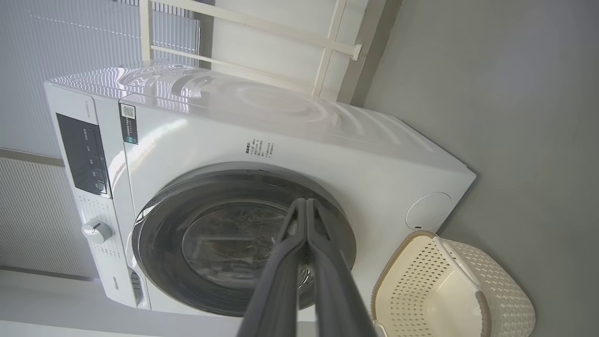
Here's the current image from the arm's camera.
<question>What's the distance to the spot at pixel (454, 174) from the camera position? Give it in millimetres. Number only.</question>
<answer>439</answer>
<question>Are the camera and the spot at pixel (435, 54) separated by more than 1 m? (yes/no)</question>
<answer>no</answer>
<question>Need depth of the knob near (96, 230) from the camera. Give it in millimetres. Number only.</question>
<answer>444</answer>
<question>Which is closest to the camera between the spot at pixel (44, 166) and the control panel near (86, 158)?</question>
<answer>control panel near (86, 158)</answer>
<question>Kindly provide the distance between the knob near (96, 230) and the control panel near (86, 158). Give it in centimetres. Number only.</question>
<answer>16</answer>
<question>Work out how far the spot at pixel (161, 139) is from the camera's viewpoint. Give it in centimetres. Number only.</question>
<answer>37</answer>
